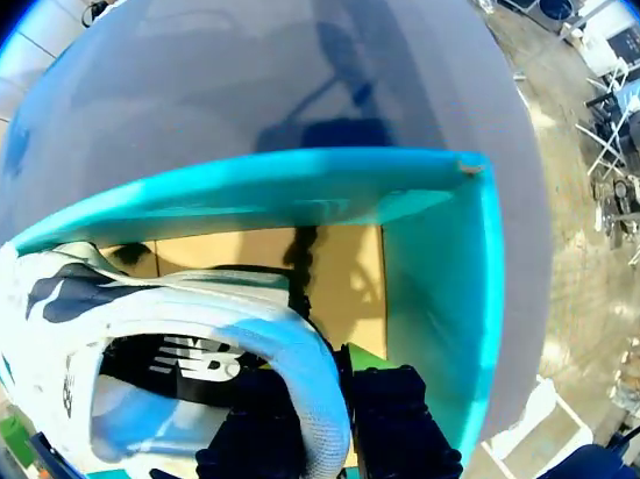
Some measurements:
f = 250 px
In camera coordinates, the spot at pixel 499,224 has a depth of 65 millimetres.
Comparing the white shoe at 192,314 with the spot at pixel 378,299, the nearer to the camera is the white shoe at 192,314.
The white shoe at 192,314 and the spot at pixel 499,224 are 105 millimetres apart.
